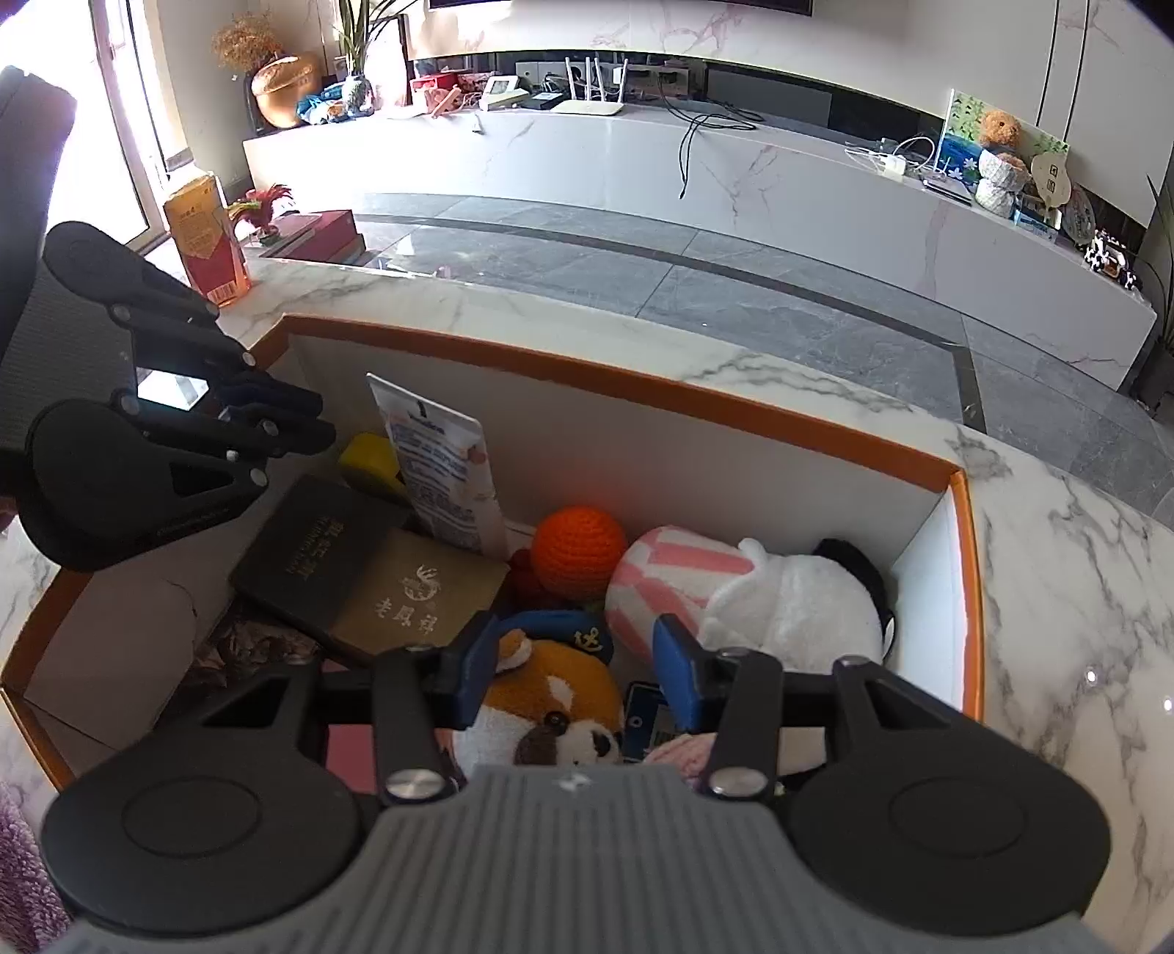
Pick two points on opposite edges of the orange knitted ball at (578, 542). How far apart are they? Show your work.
Actual span ≈ 4.1 cm
Opposite edges: (555, 593), (595, 508)
Span in the image = √((595 − 555)² + (593 − 508)²) = 94 px
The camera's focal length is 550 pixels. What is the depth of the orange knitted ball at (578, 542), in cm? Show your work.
Distance = focal length × actual span ÷ span in the image = 550 × 4.1 ÷ 94 = 24.0 cm
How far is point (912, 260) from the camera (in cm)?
119.7
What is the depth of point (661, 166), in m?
1.33
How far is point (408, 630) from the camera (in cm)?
20.7
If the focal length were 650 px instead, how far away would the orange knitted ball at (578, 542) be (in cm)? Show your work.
Distance = focal length × actual span ÷ span in the image = 650 × 4.1 ÷ 94 = 28.4 cm
